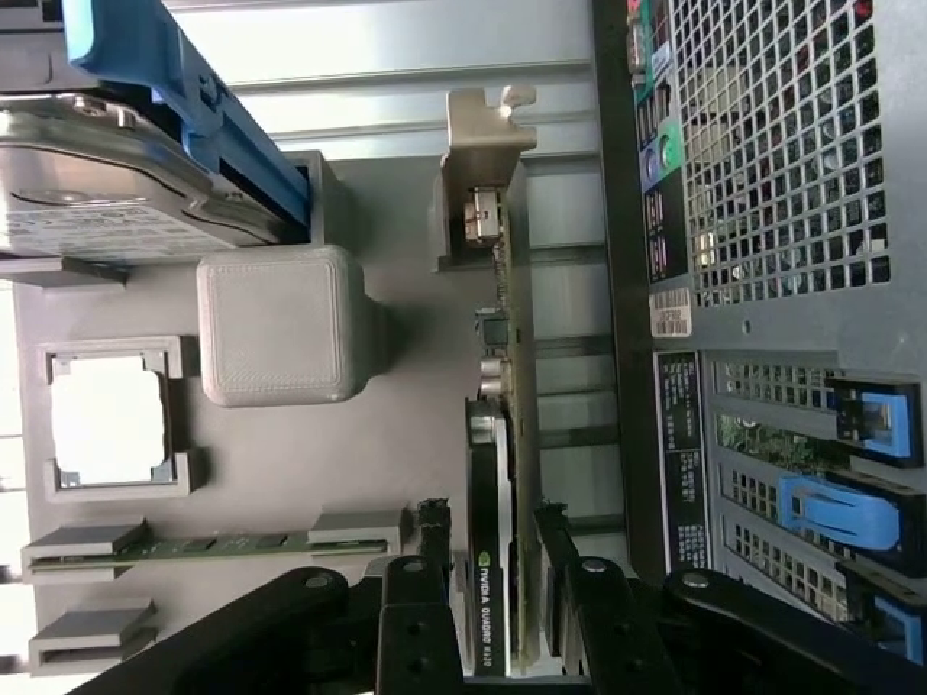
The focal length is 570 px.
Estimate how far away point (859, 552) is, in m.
0.118
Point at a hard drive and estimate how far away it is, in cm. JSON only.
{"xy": [116, 203], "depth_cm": 13.6}
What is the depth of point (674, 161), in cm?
19.7
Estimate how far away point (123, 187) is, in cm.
12.6
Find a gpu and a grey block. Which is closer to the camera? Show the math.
Gpu: at (498, 451), depth: about 16.7 cm
Grey block: at (283, 326), depth: about 10.1 cm
Depths: 10.1 < 16.7
Closer: grey block
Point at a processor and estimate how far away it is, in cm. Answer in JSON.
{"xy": [109, 422], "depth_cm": 22.3}
